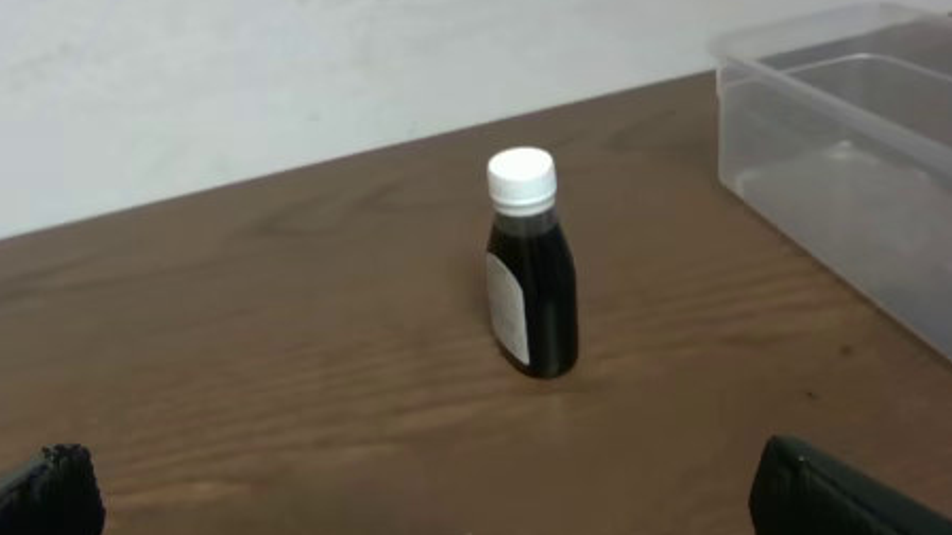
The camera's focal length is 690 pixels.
Compute the lateral displacement of the bottle from the center of the fingertips.
right 0.058 m
